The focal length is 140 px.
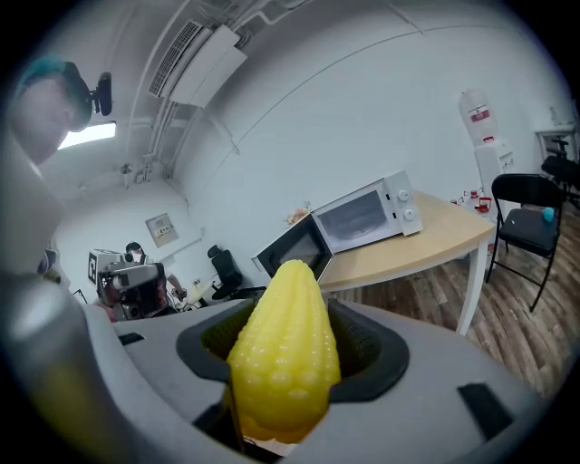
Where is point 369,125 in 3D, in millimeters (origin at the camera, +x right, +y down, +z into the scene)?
(691, -938, 930)

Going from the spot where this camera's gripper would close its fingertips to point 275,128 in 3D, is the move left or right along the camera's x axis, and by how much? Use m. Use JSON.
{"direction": "left", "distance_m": 0.154}

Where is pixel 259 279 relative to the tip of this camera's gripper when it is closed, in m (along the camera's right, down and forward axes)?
(-0.546, 0.794, 2.209)

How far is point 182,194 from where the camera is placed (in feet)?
7.900

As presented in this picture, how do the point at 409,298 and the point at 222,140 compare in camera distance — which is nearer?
the point at 409,298

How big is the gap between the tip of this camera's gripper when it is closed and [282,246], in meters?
0.349

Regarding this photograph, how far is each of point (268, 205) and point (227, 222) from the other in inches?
35.22

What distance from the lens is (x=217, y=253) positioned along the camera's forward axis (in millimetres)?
2391

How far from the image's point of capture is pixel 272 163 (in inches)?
56.59

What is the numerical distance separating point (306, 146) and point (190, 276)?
9.132ft

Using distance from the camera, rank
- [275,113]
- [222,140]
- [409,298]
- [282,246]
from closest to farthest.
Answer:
1. [282,246]
2. [409,298]
3. [275,113]
4. [222,140]

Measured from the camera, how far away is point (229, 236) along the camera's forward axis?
218.7cm

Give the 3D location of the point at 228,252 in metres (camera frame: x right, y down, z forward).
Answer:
(-1.137, 0.379, 2.367)

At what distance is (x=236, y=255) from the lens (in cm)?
230.3

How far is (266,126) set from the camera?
1.295m

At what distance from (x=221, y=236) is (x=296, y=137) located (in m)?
1.983

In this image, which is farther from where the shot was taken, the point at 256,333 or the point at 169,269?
the point at 169,269

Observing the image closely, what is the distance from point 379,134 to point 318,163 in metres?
0.624

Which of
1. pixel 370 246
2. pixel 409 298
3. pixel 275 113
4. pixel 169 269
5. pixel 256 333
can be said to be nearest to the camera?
pixel 256 333

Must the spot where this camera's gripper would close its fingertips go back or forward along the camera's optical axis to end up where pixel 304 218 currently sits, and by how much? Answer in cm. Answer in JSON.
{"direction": "forward", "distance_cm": 46.8}

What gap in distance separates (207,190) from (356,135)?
2.222m

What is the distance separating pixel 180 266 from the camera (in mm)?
2056

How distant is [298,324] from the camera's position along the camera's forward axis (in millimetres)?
83

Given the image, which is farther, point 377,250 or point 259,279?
point 259,279

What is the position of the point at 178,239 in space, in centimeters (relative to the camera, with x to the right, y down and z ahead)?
(-213.0, 15.1, 215.8)

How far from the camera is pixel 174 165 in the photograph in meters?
2.099

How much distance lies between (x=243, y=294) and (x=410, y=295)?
2716 mm
